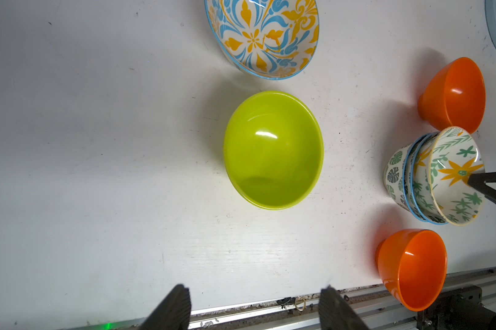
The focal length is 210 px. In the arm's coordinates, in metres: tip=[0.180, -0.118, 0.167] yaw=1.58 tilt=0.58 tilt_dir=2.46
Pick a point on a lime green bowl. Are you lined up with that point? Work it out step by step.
Lime green bowl: at (273, 141)
Going straight down, the gripper lands at: (206, 221)
Error right in the picture ~ 0.079 m
Error up in the picture ~ 0.088 m
Picture right, in the arm's axes = (cos(yaw), sin(yaw)) = (cos(1.58), sin(1.58)) = (-0.009, 1.000)
Picture up, in the arm's axes = (-sin(yaw), cos(yaw)) = (-1.000, -0.009)
Move = error right * picture right + error up * picture up = 0.079 * (-0.009, 1.000) + 0.088 * (-1.000, -0.009) = (-0.089, 0.078) m
Target = tip + move = (0.180, -0.118) + (-0.089, 0.078) = (0.091, -0.040) m
Distance to move = sqrt((-0.089)**2 + 0.078**2) = 0.118 m
Lined up (within 0.02 m)? 0.118 >= 0.02, so no
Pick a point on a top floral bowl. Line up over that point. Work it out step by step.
Top floral bowl: at (267, 32)
Going straight down, the gripper lands at: (206, 221)
Error right in the picture ~ 0.074 m
Error up in the picture ~ 0.213 m
Picture right, in the arm's axes = (cos(yaw), sin(yaw)) = (cos(1.58), sin(1.58)) = (-0.009, 1.000)
Picture up, in the arm's axes = (-sin(yaw), cos(yaw)) = (-1.000, -0.009)
Move = error right * picture right + error up * picture up = 0.074 * (-0.009, 1.000) + 0.213 * (-1.000, -0.009) = (-0.214, 0.072) m
Target = tip + move = (0.180, -0.118) + (-0.214, 0.072) = (-0.034, -0.046) m
Distance to move = sqrt((-0.214)**2 + 0.072**2) = 0.226 m
Lined up already (within 0.02 m)? 0.226 >= 0.02, so no
